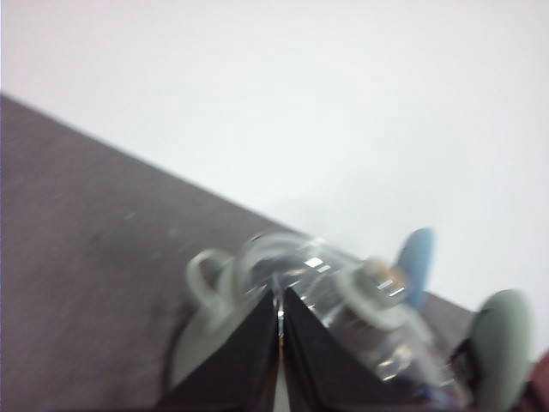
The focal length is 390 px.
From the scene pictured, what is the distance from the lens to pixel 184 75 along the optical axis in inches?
26.73

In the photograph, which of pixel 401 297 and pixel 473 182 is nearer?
pixel 401 297

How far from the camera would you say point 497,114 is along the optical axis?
813mm

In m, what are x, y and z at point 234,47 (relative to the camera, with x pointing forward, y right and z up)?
(0.671, -0.087, 0.271)

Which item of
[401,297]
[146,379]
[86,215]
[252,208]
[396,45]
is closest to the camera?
[401,297]

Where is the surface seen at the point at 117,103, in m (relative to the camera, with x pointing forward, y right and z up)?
(0.684, -0.293, 0.178)

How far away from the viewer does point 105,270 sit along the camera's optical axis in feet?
1.45

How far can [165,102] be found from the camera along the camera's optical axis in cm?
69.5

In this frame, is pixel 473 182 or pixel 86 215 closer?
pixel 86 215

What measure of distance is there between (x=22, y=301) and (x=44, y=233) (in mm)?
108

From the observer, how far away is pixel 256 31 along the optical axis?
2.179 feet

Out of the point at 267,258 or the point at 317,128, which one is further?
the point at 317,128

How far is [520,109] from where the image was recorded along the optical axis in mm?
815

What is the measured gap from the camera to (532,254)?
102.9 centimetres

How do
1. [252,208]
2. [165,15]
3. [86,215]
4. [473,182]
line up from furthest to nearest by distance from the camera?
[473,182], [252,208], [165,15], [86,215]

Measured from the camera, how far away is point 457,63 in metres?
0.75

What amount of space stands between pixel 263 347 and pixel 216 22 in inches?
26.40

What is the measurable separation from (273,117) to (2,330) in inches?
21.26

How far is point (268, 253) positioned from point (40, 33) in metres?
0.54

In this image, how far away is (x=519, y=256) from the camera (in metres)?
1.02

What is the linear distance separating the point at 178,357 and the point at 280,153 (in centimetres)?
49.9

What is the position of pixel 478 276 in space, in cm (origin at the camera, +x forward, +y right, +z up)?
(103.5, 50.9, -18.9)

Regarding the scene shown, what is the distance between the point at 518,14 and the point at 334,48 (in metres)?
0.35
